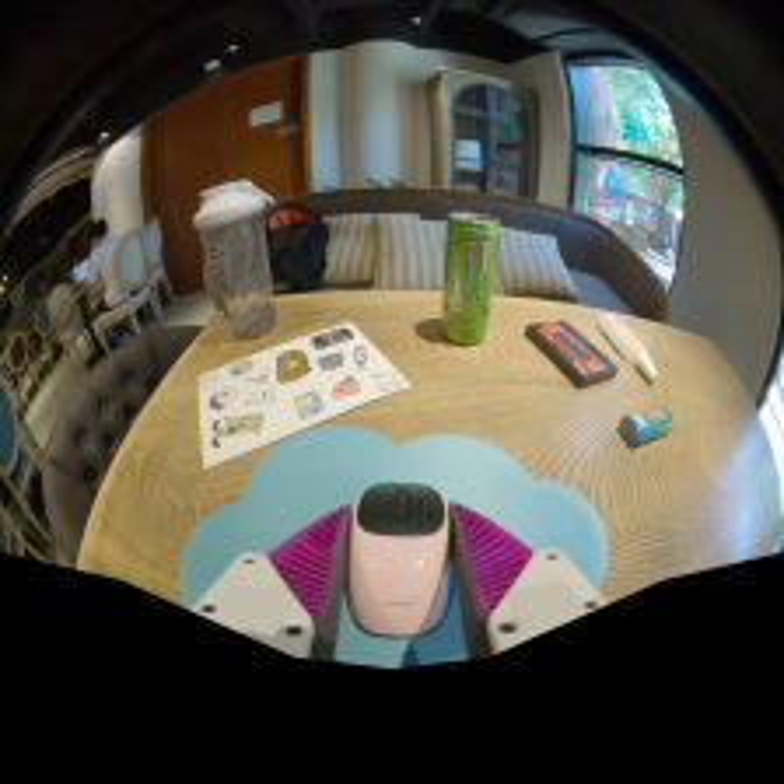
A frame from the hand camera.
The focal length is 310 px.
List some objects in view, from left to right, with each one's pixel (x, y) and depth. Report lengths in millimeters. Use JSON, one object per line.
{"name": "clear plastic shaker bottle", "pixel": [229, 222], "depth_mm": 271}
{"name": "white sticker sheet", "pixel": [246, 404], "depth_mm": 294}
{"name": "black backpack", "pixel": [299, 239], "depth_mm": 1106}
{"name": "blue cloud-shaped mat", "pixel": [320, 470], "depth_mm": 233}
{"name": "striped cushion", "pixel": [351, 246], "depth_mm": 1133}
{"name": "striped cushion", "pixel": [411, 253], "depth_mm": 1010}
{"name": "green beverage can", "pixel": [470, 264], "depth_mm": 295}
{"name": "striped cushion", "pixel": [533, 264], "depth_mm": 982}
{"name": "black and red box", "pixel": [582, 362], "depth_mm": 312}
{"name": "white tube", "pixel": [614, 327], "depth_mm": 371}

